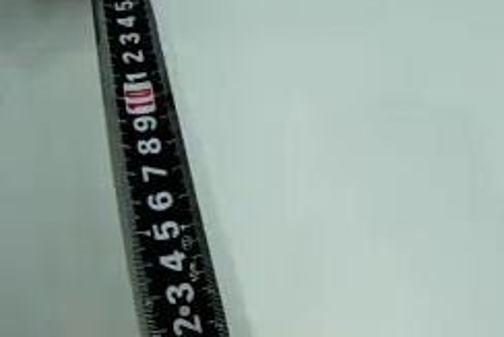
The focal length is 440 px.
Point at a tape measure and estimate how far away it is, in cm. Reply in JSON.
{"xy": [172, 271], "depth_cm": 11.9}
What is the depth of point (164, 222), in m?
0.126
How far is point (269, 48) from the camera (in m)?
0.172
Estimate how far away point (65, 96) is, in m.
0.171
